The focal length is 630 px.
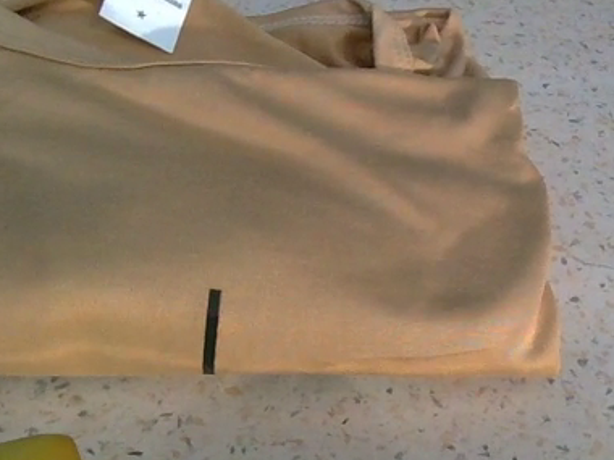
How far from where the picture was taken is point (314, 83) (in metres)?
0.201

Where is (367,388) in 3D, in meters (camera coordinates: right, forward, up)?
(0.017, 0.176, -0.045)

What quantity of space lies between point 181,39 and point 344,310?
11.8 cm

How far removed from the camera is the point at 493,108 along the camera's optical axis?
208mm

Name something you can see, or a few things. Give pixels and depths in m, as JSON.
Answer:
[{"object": "t-shirt", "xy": [272, 213], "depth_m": 0.171}]

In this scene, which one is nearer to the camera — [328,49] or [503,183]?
[503,183]

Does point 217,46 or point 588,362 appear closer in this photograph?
point 588,362

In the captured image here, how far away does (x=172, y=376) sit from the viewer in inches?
6.97

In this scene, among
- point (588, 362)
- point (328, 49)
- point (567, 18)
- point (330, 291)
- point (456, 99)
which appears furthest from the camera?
point (567, 18)

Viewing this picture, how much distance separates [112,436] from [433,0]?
25.5 centimetres

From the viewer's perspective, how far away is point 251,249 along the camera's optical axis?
16.2 centimetres

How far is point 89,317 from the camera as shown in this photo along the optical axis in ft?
0.513

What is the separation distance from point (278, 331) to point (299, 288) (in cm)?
1.2

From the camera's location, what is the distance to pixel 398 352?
163 mm

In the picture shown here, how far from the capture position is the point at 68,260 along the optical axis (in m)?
0.159

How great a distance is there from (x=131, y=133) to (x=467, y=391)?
12.1cm

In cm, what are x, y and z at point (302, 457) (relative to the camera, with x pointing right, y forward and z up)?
(-0.1, 16.3, -5.9)

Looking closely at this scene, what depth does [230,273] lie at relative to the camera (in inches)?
6.27
